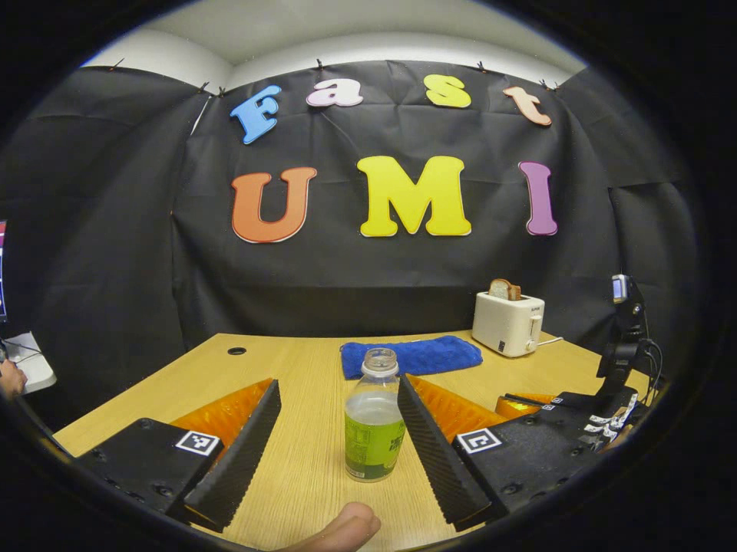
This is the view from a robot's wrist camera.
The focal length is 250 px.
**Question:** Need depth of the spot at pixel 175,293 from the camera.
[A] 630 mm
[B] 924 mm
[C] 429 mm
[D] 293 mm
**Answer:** A

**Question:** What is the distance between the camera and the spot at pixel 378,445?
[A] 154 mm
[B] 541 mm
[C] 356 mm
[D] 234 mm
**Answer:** A

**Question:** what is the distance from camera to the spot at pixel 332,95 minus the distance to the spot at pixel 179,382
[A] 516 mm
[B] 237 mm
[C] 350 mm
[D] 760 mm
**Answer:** C

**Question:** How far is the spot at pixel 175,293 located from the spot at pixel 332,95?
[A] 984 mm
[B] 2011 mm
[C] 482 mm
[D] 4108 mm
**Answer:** A

